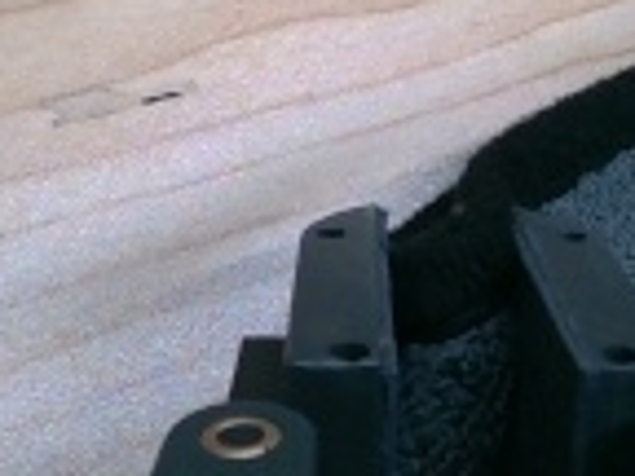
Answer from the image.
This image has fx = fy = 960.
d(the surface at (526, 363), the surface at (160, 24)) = 7.2 cm.
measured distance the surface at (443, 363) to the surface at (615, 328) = 1.9 cm.
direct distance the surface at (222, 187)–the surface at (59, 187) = 2.0 cm.
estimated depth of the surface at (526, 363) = 8.8 cm.
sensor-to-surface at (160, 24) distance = 13.2 cm.
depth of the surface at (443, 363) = 9.1 cm.
